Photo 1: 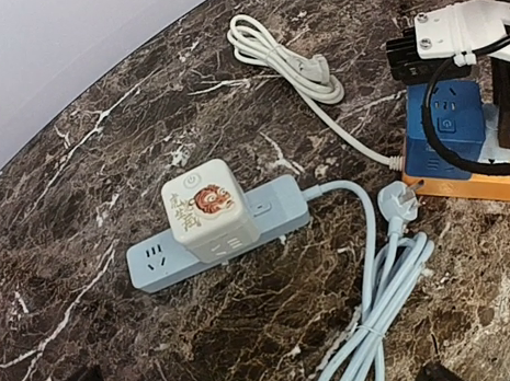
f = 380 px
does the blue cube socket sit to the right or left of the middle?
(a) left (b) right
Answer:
(b)
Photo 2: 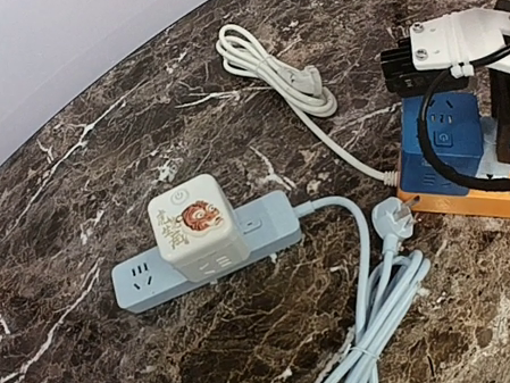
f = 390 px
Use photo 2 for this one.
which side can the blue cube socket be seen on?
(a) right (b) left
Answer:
(a)
